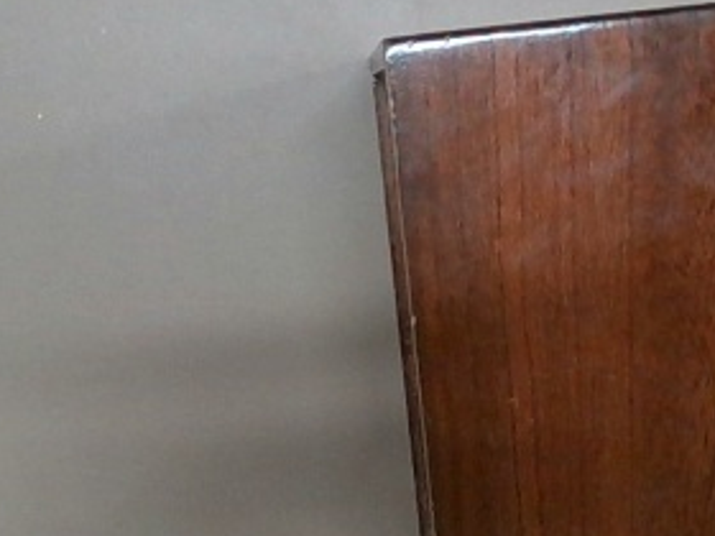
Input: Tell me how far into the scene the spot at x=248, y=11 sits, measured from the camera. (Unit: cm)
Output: about 58.1 centimetres
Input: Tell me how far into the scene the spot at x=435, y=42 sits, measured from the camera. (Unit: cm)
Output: about 38.5 centimetres
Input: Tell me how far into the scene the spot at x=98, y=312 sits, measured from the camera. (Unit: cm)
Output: about 61.0 centimetres
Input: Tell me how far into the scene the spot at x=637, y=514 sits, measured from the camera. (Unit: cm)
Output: about 42.0 centimetres
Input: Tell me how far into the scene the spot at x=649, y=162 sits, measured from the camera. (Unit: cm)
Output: about 39.5 centimetres
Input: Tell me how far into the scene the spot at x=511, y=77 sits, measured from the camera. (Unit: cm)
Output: about 38.7 centimetres
